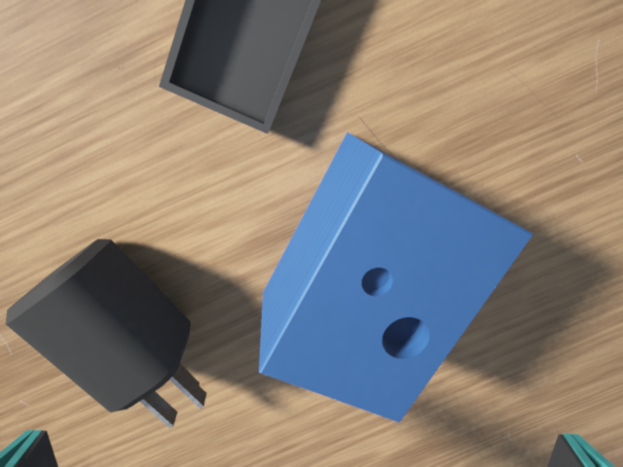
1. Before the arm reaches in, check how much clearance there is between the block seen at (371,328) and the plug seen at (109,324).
roughly 2.6 cm
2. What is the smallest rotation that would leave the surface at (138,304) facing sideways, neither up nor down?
roughly 0 degrees
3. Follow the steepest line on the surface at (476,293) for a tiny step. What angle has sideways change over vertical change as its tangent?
roughly 90 degrees
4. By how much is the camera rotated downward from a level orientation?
roughly 70 degrees
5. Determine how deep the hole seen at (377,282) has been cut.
roughly 0.3 cm
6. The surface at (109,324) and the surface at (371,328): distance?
roughly 7.1 cm
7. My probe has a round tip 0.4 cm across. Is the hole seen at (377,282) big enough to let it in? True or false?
true
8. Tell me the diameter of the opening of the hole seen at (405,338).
roughly 1.3 cm
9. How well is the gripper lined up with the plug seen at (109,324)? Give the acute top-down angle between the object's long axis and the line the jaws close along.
roughly 55 degrees
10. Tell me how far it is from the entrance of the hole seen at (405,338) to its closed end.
roughly 0.8 cm
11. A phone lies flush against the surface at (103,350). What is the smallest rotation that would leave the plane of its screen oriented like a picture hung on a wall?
roughly 89 degrees
